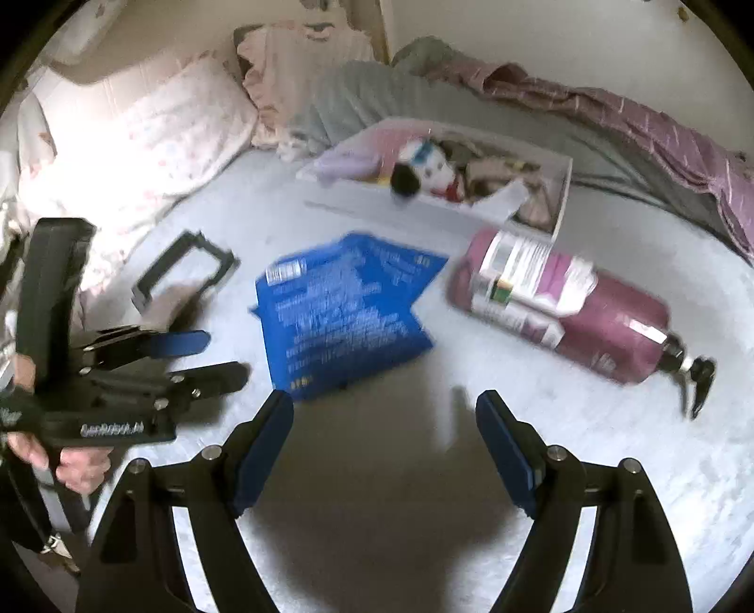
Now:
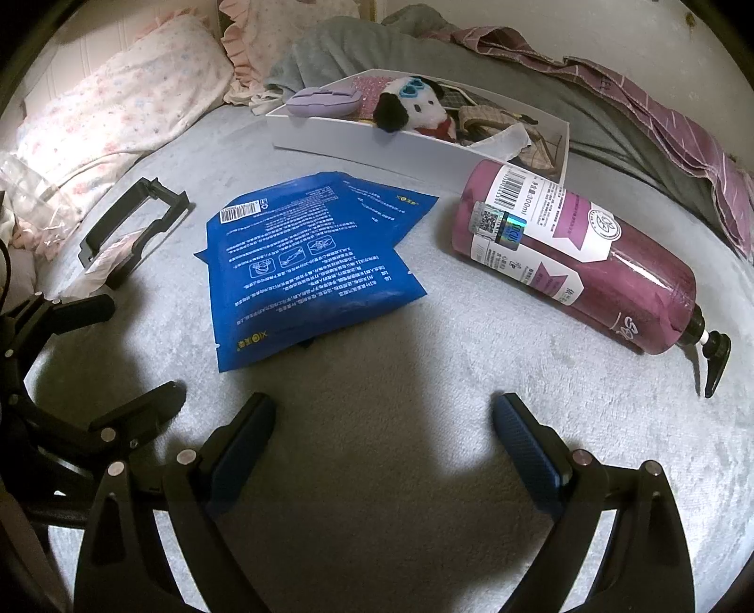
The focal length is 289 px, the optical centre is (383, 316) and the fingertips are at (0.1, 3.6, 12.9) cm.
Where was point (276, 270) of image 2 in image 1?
[318, 326]
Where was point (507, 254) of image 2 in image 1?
[500, 310]
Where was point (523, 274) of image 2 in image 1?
[514, 324]
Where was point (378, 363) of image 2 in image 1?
[395, 398]
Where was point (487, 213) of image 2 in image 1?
[482, 279]
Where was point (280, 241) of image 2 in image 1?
[319, 301]
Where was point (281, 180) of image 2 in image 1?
[315, 241]
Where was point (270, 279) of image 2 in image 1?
[313, 334]
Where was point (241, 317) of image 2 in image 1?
[291, 365]
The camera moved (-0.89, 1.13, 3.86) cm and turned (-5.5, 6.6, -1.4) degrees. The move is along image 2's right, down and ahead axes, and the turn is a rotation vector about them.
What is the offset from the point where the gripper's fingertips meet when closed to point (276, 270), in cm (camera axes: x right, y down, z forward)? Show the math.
Match in image 1: (318, 326)
Lens distortion: too large to triangulate
Depth ~ 13.6 cm
Right of the camera ~ -5.3 cm
Down from the camera ~ -2.3 cm
Offset = (right, down, depth) - fingertips = (-5.3, -2.3, 13.6) - (0.1, 3.6, 12.9) = (-5.4, -5.9, 0.7) cm
Between the fingers? no
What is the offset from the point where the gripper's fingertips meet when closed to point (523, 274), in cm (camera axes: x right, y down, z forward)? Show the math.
Match in image 1: (514, 324)
Lens distortion: small
With the camera's turn undone = (514, 324) rotated by (5.5, -6.6, 1.4) degrees = (476, 299)
Disparity in x = 476 - 523 = -47 px
Pixels from centre = 476 - 383 = 93 px
Depth = (focal length * move right - pixels from centre * move ahead) / disparity = (289 * (-0.89) - 93 * 3.86) / (-47) = (-257.21 - 358.98) / (-47) = -616.19 / (-47) = 13.1 cm
Right of the camera ~ 7.0 cm
Down from the camera ~ -2.1 cm
Offset = (right, down, depth) - fingertips = (7.0, -2.1, 13.1) - (0.1, 3.6, 12.9) = (6.9, -5.7, 0.2) cm
Between the fingers? no
